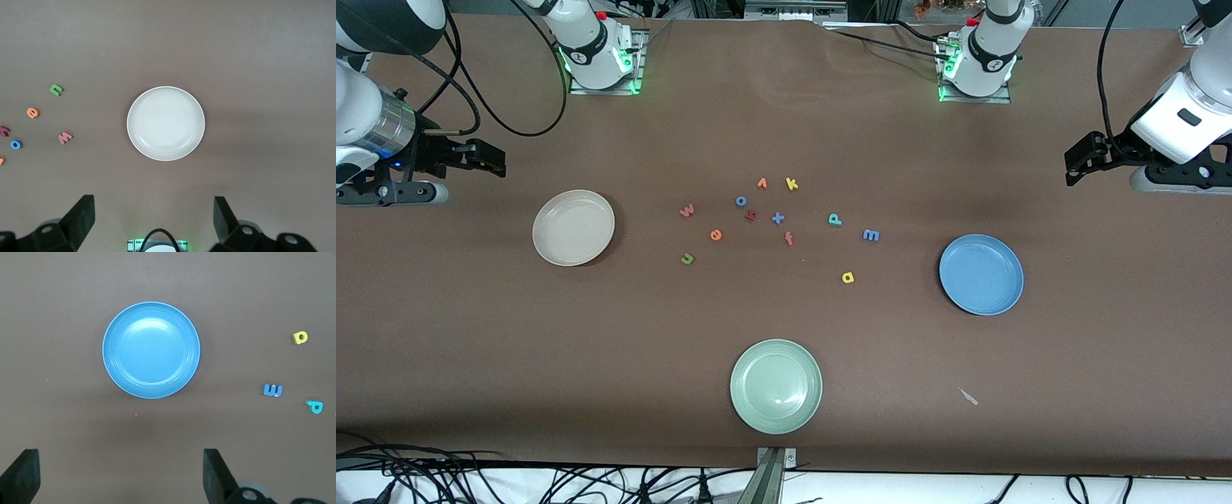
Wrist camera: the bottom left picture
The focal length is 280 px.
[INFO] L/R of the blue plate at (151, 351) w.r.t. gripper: Right
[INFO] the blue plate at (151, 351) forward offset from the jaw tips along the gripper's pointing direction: 42.0 cm
